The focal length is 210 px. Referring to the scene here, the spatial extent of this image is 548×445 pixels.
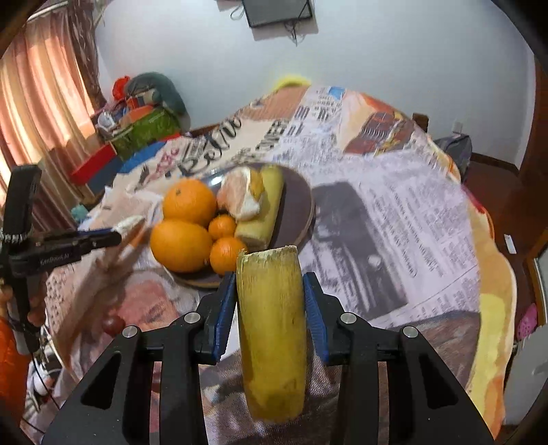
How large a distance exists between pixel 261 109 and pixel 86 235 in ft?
1.69

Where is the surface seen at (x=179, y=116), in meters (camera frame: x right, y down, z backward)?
(-0.733, -0.921, -1.476)

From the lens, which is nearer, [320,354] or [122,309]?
[320,354]

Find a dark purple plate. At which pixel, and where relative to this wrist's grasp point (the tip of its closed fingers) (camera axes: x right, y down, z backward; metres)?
(298,202), offset (0.033, -0.063, -0.102)

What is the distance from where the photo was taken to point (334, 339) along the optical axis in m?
0.07

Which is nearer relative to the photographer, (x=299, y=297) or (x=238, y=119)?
(x=299, y=297)

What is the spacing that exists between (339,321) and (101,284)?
0.955 feet

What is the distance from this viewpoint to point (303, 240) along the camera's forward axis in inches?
8.09

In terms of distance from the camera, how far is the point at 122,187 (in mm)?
418

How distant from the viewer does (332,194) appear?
240 millimetres

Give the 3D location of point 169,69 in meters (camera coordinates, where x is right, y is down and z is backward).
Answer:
(-0.778, -1.246, -1.189)

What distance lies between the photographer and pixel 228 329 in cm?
8.3

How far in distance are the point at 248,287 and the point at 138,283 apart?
0.18 m

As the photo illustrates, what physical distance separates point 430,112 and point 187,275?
5.517 ft

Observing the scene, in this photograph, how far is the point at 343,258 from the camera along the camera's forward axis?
7.16 inches

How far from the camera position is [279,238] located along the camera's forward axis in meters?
0.21

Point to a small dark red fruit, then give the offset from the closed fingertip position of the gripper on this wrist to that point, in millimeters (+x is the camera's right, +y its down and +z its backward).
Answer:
(114, 323), offset (-158, 62, -30)

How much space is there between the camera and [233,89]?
1.28 metres
